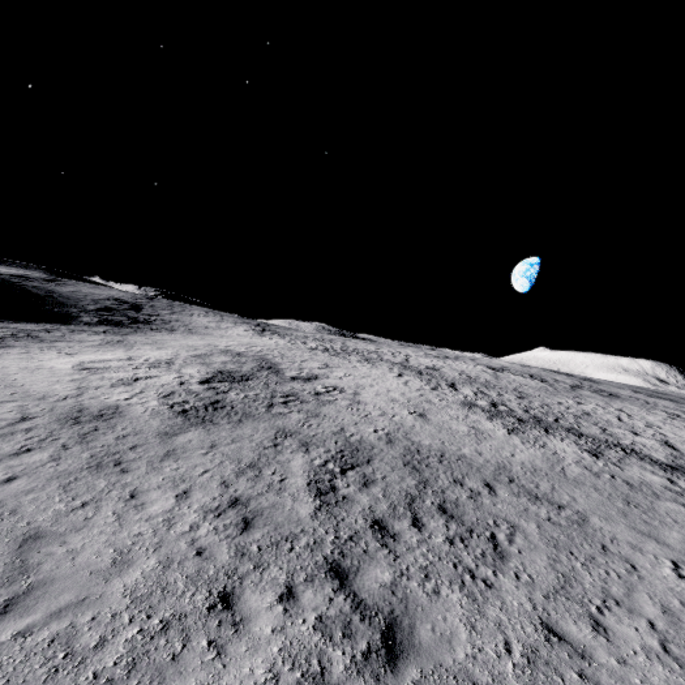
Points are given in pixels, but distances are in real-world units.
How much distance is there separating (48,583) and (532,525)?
1080 centimetres

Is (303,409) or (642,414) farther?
(642,414)

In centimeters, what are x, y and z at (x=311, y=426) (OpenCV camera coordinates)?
(-122, 339, 1695)

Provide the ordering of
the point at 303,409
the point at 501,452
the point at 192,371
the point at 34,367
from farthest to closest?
1. the point at 192,371
2. the point at 34,367
3. the point at 303,409
4. the point at 501,452

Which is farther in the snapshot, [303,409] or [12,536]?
[303,409]

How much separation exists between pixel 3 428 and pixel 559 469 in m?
18.7

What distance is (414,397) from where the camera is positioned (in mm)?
25698

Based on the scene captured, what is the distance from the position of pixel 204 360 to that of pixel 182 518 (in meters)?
21.7

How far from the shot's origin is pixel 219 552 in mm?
8442

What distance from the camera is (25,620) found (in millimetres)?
6396

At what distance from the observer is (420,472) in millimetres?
13675

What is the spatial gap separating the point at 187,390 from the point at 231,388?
2363mm

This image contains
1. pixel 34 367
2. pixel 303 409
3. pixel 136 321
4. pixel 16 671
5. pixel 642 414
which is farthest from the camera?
pixel 136 321

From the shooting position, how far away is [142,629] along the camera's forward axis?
649 centimetres

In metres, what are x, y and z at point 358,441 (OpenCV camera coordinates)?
(0.63, 3.79, 15.88)

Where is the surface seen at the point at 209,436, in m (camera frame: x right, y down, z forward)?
(-4.43, 3.18, 14.31)

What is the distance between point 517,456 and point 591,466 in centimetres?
311

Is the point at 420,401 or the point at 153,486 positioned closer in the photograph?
the point at 153,486

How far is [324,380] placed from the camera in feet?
90.1

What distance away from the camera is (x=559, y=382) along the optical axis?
49.5 m

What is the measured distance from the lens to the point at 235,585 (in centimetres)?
763

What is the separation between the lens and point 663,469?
1756cm

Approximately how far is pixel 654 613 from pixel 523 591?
2624 mm
